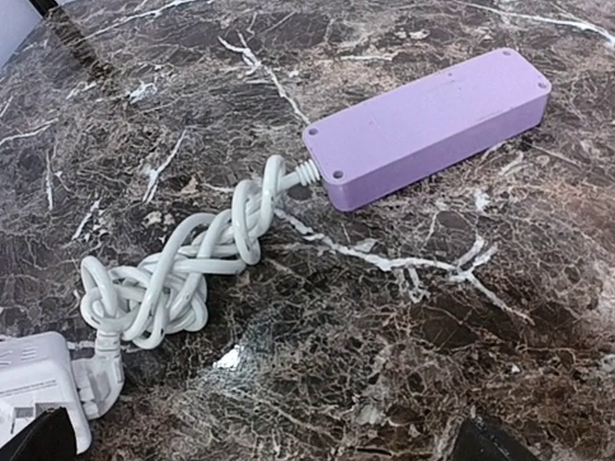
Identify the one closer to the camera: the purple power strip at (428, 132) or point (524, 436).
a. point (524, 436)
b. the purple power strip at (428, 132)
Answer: a.
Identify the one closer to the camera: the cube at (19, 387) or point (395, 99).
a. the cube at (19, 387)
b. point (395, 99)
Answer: a.
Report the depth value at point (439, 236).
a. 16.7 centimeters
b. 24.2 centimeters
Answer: b.
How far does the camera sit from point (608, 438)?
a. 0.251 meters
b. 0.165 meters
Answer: b.
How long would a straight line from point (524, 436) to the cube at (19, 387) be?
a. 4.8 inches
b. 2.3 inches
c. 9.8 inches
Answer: c.
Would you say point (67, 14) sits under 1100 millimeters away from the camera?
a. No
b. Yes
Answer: b.
